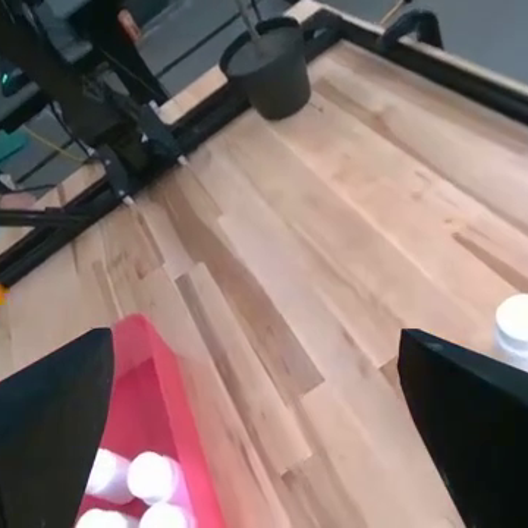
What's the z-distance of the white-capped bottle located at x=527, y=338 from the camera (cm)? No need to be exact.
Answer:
roughly 31 centimeters
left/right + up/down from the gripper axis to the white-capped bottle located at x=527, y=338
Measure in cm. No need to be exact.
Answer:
19 centimeters right, then 10 centimeters down
